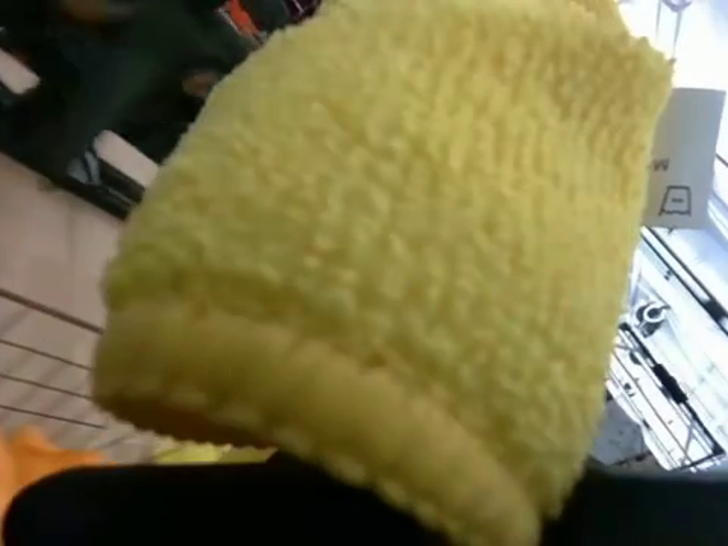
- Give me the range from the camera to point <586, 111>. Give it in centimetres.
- The camera is 7.7 centimetres from point <586, 111>.
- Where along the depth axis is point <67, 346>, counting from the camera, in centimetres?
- 45.0 centimetres or so.
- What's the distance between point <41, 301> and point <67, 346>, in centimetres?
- approx 4.9 centimetres
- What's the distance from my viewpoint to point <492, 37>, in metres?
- I'd say 0.074 metres.
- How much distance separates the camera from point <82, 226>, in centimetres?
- 55.4 centimetres.
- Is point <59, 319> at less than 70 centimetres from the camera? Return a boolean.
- True
